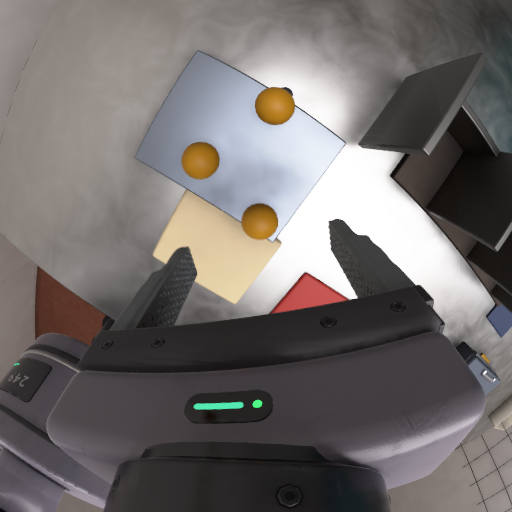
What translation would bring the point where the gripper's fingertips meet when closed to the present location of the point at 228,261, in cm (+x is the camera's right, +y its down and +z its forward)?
(-3.4, 1.2, 10.5)

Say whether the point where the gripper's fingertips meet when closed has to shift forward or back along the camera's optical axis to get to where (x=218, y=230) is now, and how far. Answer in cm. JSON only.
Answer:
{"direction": "forward", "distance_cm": 9.0}

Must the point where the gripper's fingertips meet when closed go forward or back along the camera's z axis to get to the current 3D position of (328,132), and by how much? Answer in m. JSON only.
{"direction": "forward", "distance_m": 0.031}

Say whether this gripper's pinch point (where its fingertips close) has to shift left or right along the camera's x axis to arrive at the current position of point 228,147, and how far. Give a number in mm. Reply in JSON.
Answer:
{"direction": "left", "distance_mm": 28}

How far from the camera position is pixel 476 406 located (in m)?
0.031

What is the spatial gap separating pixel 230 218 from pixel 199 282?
8.8cm

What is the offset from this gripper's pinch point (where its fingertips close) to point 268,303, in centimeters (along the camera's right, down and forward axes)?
(1.3, 6.5, 13.6)

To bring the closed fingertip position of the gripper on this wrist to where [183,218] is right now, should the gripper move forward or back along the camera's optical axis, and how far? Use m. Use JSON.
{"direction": "forward", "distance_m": 0.085}

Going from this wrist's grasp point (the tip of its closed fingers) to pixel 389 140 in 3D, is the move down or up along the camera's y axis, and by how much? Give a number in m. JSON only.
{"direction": "up", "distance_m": 0.082}

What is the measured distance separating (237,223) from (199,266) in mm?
69

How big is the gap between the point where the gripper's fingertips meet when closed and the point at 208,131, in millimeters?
125

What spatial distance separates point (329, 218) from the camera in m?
0.274

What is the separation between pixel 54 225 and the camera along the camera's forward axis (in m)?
0.285

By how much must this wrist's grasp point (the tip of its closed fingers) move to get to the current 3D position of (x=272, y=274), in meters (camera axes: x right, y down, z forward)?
(0.017, 0.027, 0.119)

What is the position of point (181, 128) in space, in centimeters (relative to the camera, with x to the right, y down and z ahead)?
(-7.1, -12.1, 21.9)

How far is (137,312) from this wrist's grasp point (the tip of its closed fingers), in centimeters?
10.0

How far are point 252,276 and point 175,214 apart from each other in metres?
0.111

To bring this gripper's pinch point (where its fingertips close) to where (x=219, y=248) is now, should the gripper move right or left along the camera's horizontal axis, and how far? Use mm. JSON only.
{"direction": "left", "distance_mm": 43}

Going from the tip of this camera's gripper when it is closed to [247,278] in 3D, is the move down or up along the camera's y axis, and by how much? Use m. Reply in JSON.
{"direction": "down", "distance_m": 0.032}

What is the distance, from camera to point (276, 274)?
0.999ft
